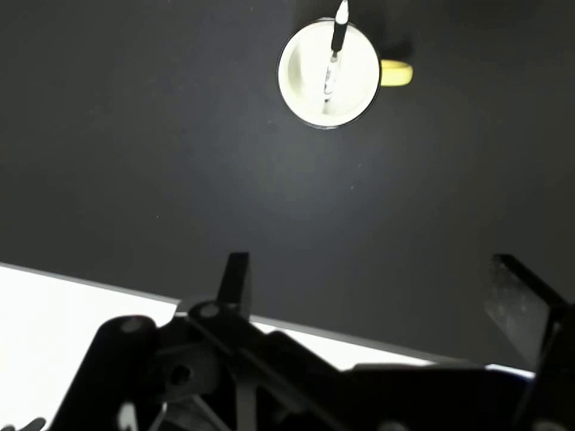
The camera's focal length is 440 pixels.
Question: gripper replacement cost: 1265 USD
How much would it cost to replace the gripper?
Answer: 1265 USD

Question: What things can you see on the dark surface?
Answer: A mug and a pen

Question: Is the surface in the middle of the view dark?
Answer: Yes, the surface is dark.

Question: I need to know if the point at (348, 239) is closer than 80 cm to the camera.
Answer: yes

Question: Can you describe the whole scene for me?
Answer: A mug with a pale inside and a yellow handle sits on a dark surface, with a pen-like object standing in it. Black gripper parts reach in along the bottom of the view. A bright white area shows beyond the edge of the dark surface.

